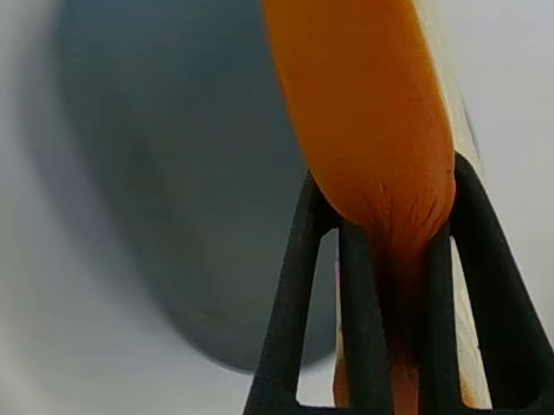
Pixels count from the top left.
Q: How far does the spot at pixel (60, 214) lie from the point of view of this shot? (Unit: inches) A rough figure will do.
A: 9
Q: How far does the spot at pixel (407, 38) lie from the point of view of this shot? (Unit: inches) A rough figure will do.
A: 4
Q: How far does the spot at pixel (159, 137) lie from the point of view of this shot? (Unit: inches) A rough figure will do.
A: 9
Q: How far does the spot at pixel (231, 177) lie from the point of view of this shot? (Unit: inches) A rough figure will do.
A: 9
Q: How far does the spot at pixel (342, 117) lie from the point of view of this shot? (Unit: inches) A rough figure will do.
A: 4
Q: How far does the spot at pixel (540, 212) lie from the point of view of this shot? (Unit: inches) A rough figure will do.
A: 14
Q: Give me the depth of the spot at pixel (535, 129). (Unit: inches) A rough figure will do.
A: 15
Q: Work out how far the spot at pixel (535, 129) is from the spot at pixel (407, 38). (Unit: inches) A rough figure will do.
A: 11
